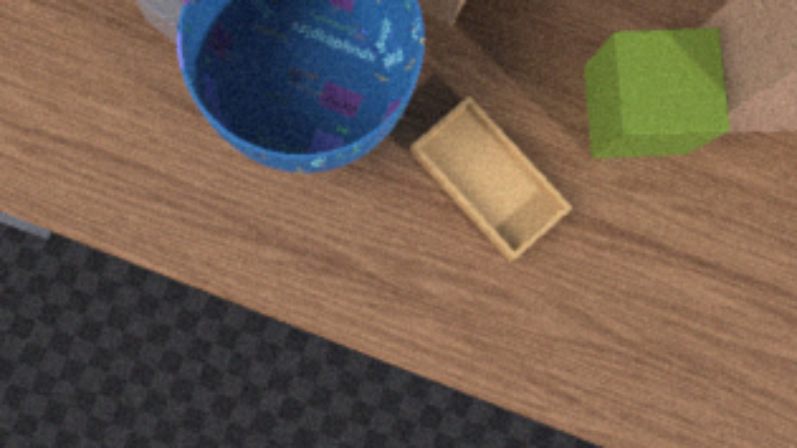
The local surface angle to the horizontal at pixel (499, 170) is 1°.
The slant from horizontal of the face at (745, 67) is 90°.
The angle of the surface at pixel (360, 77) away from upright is 90°.
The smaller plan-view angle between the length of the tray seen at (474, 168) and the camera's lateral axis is 48°.
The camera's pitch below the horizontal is 81°.
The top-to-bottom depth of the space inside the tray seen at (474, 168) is 0.3 inches.
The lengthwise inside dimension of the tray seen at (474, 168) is 2.9 inches.
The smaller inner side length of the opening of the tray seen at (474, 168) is 1.4 inches.
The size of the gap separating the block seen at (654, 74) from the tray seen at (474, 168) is 1.2 inches.
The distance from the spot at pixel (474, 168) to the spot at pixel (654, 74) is 3.9 inches.
